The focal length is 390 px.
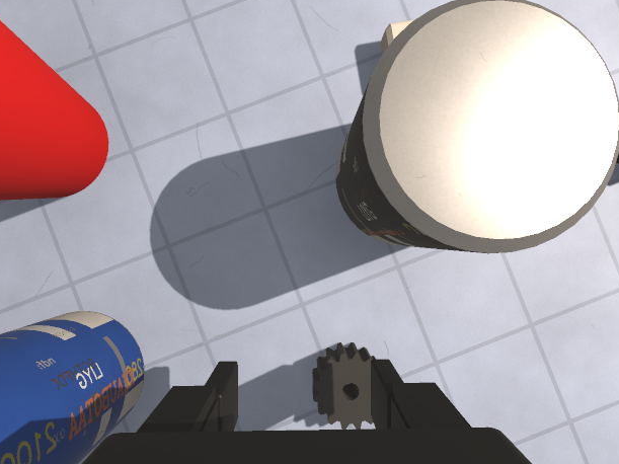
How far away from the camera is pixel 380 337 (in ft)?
0.708

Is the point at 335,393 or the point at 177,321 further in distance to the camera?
the point at 177,321

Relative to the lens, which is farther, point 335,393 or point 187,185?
point 187,185

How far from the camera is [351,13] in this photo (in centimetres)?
21.8

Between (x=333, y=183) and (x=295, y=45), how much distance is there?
3.18 inches

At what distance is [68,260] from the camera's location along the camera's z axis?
21.5 centimetres

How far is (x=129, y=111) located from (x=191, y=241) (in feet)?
0.263

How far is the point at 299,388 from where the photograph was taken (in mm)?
215

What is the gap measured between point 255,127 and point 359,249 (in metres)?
0.089

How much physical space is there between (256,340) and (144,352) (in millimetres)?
62

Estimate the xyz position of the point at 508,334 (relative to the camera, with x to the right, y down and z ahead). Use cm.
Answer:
(11.0, 5.7, 21.6)

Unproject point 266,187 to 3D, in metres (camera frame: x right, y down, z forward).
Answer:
(-0.024, -0.024, 0.216)

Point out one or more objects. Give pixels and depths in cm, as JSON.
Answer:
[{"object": "gear", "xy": [333, 381], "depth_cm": 19.5}, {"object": "can", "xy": [481, 131], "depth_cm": 10.7}]

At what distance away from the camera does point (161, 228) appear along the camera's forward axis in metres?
0.216

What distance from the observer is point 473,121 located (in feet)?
0.351

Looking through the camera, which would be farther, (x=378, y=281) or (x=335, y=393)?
(x=378, y=281)

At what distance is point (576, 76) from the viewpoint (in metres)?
0.107

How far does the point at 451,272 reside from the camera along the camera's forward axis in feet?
0.711
